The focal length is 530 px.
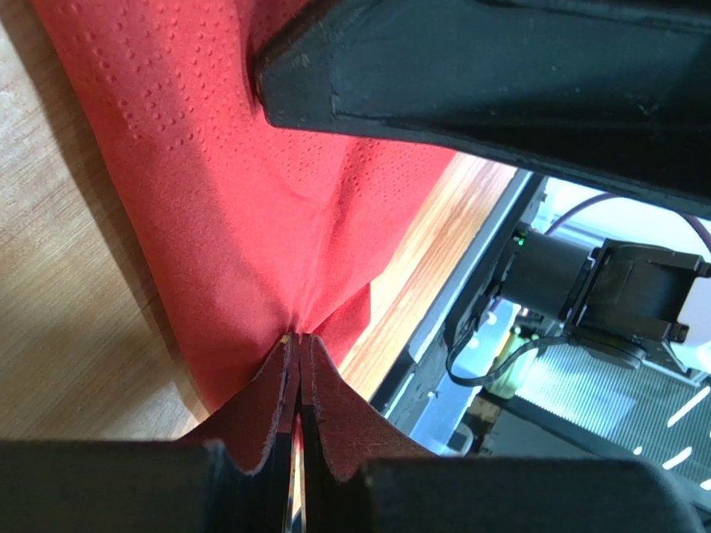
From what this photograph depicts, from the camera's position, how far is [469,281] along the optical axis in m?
0.403

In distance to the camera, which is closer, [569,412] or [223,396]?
[223,396]

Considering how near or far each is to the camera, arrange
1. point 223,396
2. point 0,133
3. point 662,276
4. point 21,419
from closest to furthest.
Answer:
1. point 0,133
2. point 21,419
3. point 223,396
4. point 662,276

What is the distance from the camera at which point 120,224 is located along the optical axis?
8.6 cm

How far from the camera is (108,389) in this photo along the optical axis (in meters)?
0.100

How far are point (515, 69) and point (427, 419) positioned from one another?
433 mm

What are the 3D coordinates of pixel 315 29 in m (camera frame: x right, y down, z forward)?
(-0.006, -0.033, 0.073)

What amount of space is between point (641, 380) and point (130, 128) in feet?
15.673

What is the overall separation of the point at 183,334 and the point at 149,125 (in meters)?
0.048

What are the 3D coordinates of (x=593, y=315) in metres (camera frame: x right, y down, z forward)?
(0.171, 0.036, 0.400)

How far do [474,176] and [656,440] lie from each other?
4.484 m

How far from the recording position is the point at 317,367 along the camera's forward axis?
11.4 centimetres

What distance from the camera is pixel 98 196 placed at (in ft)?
0.262

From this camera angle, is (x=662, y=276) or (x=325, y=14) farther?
(x=662, y=276)

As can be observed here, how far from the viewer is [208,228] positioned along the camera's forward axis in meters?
0.095

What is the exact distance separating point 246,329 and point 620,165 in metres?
0.080

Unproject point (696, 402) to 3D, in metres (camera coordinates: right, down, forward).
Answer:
(2.500, 1.008, 4.095)

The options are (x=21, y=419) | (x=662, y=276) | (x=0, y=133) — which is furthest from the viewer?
(x=662, y=276)

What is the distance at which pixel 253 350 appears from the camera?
0.126 meters

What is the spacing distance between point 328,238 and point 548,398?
4.458 metres

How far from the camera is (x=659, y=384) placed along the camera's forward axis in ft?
13.747

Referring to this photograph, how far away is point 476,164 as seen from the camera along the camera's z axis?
29.1cm

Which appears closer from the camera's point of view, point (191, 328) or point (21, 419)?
point (21, 419)
